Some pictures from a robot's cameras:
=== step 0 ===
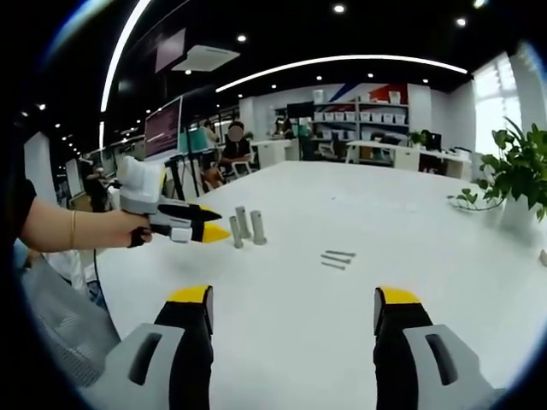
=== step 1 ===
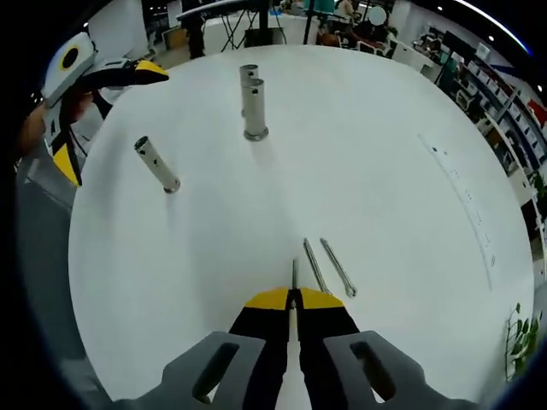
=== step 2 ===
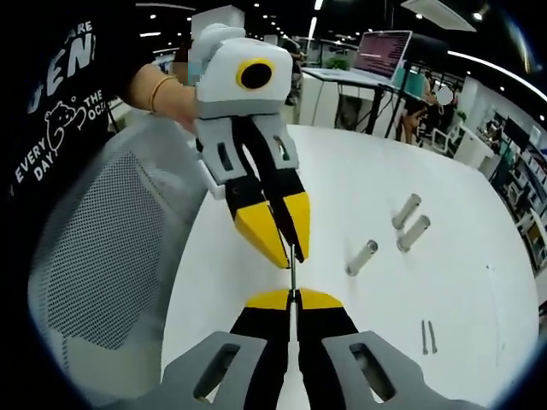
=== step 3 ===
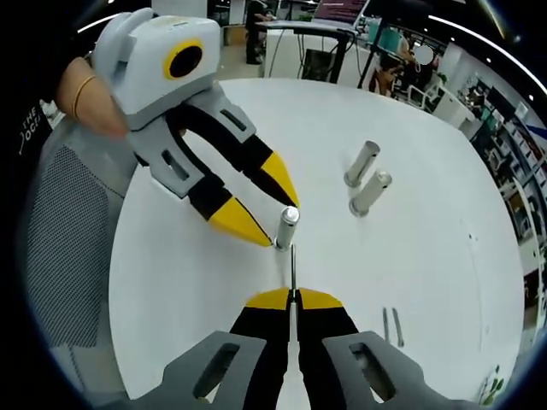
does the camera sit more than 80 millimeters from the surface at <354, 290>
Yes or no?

Yes

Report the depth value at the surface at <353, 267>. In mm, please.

173 millimeters

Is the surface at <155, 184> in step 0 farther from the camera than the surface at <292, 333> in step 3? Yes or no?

Yes

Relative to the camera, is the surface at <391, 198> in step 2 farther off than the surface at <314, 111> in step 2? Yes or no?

No

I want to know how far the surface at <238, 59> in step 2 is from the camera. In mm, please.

83 millimeters

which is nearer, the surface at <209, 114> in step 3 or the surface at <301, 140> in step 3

The surface at <209, 114> in step 3

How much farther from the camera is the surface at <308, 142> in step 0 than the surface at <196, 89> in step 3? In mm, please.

4008 millimeters

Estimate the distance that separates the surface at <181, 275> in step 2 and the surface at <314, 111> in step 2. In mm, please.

1933 millimeters

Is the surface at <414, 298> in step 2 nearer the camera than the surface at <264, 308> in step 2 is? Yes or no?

No

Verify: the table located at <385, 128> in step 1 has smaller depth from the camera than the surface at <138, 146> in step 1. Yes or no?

No

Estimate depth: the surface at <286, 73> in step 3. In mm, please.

1503 millimeters

